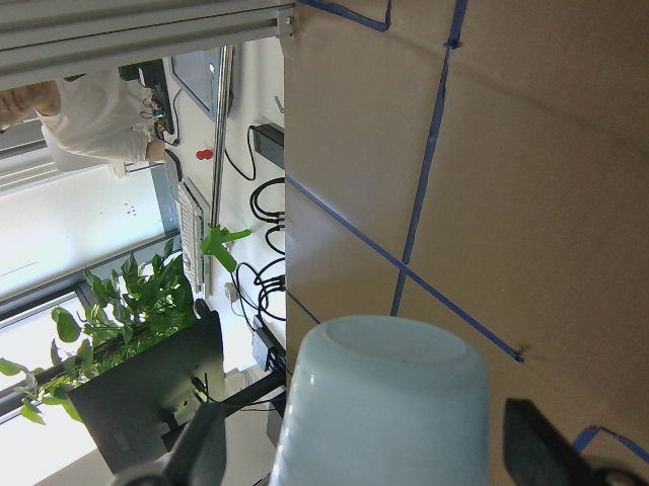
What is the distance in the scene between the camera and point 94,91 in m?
1.403

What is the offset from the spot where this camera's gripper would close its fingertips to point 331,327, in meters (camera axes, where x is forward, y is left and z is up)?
(-0.005, 0.010, 0.030)

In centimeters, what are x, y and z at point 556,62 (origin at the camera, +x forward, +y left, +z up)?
(32.8, -16.0, 12.6)

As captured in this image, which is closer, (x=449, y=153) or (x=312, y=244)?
(x=449, y=153)

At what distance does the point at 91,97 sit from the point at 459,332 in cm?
133.8

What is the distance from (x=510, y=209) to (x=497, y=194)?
1.7 cm

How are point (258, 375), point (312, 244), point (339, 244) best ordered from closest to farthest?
point (339, 244), point (312, 244), point (258, 375)

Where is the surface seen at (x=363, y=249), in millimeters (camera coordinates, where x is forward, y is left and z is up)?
(602, -47, -8)

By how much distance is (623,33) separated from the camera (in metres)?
0.290

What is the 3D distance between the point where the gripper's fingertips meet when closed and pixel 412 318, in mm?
427

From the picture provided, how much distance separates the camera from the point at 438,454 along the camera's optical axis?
0.126 meters

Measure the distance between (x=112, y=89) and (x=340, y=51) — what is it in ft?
3.846

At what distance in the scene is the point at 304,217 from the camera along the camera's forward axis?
27.02 inches

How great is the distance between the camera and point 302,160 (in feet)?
2.074

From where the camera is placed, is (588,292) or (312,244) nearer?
(588,292)

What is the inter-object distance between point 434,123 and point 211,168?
29.73 inches

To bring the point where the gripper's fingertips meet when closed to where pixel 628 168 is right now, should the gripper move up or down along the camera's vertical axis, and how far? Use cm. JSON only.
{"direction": "up", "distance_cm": 10.8}

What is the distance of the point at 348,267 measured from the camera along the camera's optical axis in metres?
0.648

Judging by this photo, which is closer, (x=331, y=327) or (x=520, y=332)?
(x=331, y=327)

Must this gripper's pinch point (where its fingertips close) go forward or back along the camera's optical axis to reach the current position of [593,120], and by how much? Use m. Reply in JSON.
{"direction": "forward", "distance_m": 0.164}

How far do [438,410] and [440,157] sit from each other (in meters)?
0.348

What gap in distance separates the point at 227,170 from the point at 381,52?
2.119 ft

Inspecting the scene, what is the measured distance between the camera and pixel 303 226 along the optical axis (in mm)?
700

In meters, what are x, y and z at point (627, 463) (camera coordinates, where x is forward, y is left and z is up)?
(0.410, -0.264, -0.194)

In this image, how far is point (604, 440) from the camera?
420 millimetres

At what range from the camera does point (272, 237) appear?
89.0 centimetres

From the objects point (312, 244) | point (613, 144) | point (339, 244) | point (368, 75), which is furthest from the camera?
point (312, 244)
